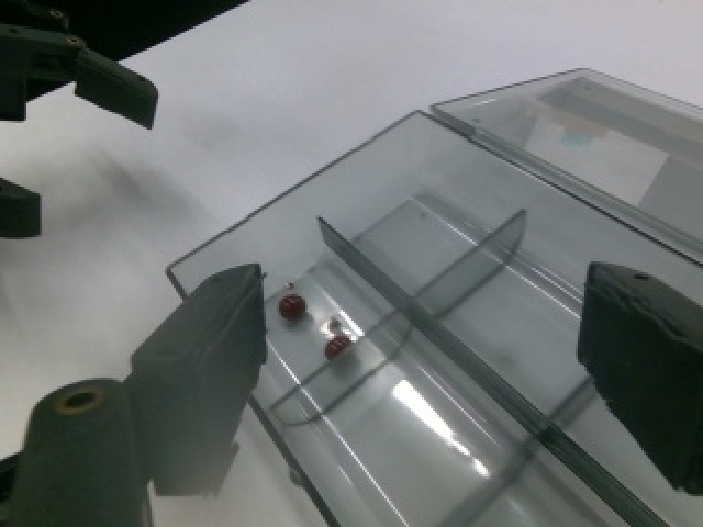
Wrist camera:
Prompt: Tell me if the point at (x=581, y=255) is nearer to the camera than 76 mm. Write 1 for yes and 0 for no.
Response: 0

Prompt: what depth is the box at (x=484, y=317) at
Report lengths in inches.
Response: The box at (x=484, y=317) sits about 7.2 in away.

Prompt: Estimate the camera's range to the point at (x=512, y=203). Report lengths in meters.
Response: Maybe 0.187 m.

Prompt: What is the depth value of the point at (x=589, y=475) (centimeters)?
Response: Estimated at 12.7 cm.

